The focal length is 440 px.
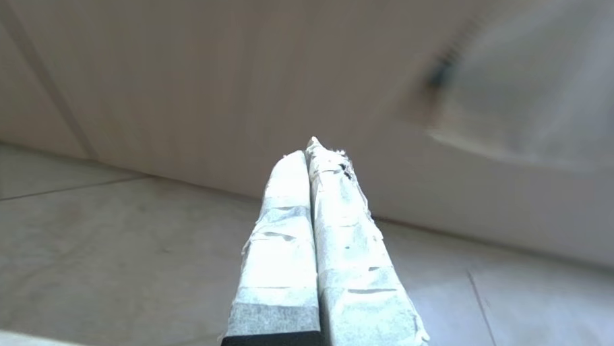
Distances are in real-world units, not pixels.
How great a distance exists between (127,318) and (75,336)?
9.6 cm

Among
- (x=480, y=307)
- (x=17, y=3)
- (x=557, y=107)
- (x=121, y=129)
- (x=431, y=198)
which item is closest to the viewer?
(x=17, y=3)

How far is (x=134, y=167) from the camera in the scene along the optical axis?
0.82 metres

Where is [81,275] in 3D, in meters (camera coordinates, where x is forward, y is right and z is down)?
(0.779, -0.429, 0.195)

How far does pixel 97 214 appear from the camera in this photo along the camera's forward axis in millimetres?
827

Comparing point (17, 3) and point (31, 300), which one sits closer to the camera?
point (17, 3)

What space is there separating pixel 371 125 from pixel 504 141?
0.17 metres

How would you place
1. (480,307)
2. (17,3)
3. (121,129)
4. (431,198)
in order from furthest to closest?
(480,307)
(431,198)
(121,129)
(17,3)

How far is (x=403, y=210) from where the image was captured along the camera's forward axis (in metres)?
0.85

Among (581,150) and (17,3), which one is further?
(581,150)

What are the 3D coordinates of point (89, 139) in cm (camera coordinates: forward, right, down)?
(71.0, -37.1, -5.7)

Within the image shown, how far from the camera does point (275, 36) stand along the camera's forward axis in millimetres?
410

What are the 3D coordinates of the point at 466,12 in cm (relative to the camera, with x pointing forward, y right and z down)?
(35.0, 12.4, -12.5)

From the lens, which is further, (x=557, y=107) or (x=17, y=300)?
(x=17, y=300)

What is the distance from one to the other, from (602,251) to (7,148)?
1.22 metres

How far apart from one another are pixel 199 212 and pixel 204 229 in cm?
3.9

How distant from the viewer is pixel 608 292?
40.24 inches

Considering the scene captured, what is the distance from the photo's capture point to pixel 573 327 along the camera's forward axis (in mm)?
971

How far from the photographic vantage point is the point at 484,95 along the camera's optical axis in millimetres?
538

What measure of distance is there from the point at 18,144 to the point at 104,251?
0.29 m

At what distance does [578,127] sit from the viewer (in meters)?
0.55

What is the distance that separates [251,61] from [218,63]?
1.48 inches

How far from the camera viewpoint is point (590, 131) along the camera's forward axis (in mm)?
556
